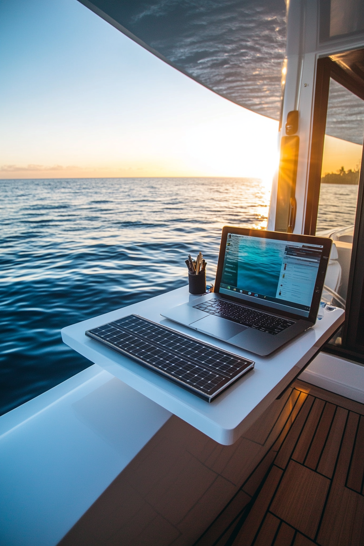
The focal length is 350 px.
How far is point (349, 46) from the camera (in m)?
1.44
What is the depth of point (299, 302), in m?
0.97
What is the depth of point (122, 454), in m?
0.73
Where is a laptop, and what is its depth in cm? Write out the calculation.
Pixel: (260, 290)
Endpoints: (195, 329), (330, 244)
Span in the image = sqrt((330 - 195)^2 + (329 - 244)^2) = 160 px
True span ≈ 45.7 cm
Depth = focal length * true span / span in the image = 350 * 45.7 / 160 = 100.0 cm
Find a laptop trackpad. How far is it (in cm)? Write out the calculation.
Pixel: (218, 327)
Endpoints: (190, 323), (245, 329)
Span in the image = sqrt((245 - 190)^2 + (329 - 323)^2) = 55 px
True span ≈ 14.8 cm
Depth = focal length * true span / span in the image = 350 * 14.8 / 55 = 94.2 cm
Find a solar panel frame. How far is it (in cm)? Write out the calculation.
Pixel: (173, 355)
Endpoints: (90, 329), (237, 378)
Span in the image = sqrt((237 - 90)^2 + (378 - 329)^2) = 155 px
True span ≈ 34.1 cm
Depth = focal length * true span / span in the image = 350 * 34.1 / 155 = 77.0 cm
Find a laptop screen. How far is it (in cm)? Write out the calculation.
Pixel: (271, 271)
Endpoints: (224, 262), (315, 282)
Span in the image = sqrt((315 - 224)^2 + (282 - 262)^2) = 93 px
True span ≈ 27.1 cm
Depth = focal length * true span / span in the image = 350 * 27.1 / 93 = 102.0 cm
